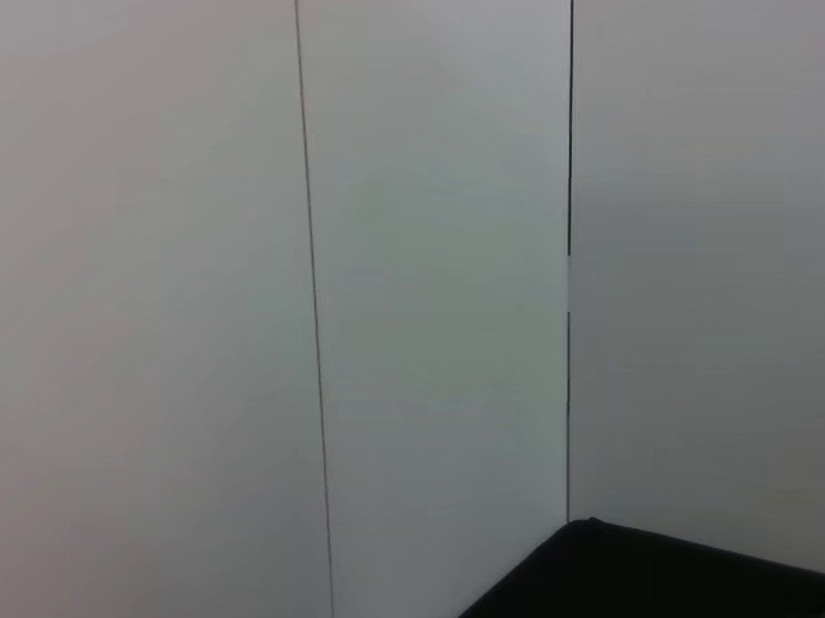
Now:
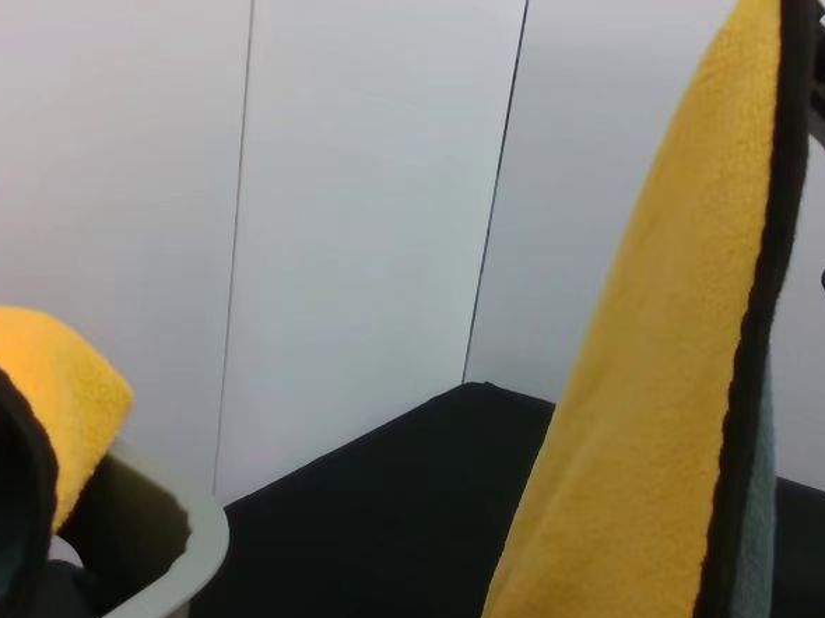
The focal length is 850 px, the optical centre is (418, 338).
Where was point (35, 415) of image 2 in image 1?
out of view
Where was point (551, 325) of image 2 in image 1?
[646, 456]
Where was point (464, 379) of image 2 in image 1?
[569, 518]
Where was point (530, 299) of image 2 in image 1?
[621, 433]
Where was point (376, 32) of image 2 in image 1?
[428, 243]
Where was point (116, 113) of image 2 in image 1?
[207, 399]
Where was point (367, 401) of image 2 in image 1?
[473, 568]
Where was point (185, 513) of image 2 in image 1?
out of view
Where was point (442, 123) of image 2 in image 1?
[505, 294]
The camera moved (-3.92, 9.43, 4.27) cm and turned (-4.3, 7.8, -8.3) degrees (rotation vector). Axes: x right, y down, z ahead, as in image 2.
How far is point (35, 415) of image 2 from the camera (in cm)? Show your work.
Same point in image 1: out of view, so can't triangulate
Depth ≈ 20.5 cm
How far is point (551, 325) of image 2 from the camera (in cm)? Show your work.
Same point in image 1: (646, 456)
Lens distortion: small
Without the rotation = (646, 456) rotated by (4.3, -7.8, 8.3) degrees = (510, 412)
Shift in y = 412 - 325 = 87 px
Pixels from centre = 412 - 338 = 74 px
Depth = (focal length * move down - pixels from centre * move ahead) / shift = (850 * 9.43 - 74 * 4.27) / 87 = (8015.5 - 315.98) / 87 = 7699.52 / 87 = 88.5 cm
